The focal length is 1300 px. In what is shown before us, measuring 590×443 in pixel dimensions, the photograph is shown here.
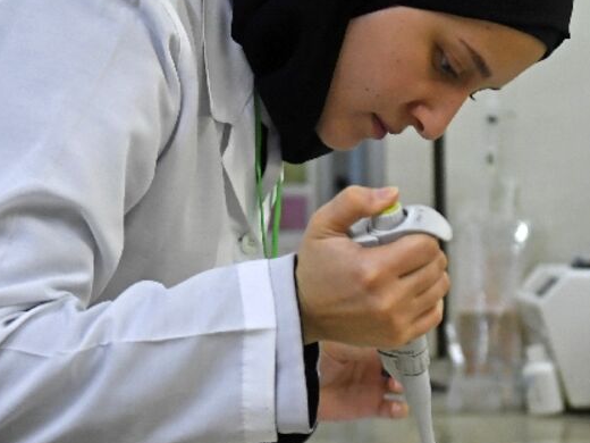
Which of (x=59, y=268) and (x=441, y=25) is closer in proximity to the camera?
(x=59, y=268)

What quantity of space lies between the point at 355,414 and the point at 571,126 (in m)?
0.96

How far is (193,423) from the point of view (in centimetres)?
90

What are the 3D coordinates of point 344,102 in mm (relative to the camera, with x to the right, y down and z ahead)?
(44, -106, 1163)

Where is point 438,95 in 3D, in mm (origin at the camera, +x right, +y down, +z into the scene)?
(128, -112, 1159)

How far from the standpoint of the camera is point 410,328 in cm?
91

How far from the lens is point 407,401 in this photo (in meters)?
1.26

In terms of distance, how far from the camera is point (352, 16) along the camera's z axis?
43.7 inches

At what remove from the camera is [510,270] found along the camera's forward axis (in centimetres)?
217

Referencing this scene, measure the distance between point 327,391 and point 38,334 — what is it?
651mm

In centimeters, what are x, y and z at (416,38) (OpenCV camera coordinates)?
(10, -16, 111)

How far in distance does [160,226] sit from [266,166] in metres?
0.23

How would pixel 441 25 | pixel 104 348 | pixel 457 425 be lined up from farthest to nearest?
pixel 457 425 > pixel 441 25 > pixel 104 348

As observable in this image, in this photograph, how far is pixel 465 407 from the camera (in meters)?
2.08

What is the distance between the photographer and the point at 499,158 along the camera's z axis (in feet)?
7.38

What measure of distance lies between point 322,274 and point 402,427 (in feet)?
3.64

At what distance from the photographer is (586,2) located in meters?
2.23

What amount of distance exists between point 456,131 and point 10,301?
145 cm

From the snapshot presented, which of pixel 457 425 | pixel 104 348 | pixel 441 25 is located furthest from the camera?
pixel 457 425

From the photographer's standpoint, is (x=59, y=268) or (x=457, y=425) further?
(x=457, y=425)

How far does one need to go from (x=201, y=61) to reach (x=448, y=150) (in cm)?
120

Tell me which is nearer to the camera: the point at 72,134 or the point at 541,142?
the point at 72,134

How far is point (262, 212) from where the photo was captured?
51.9 inches
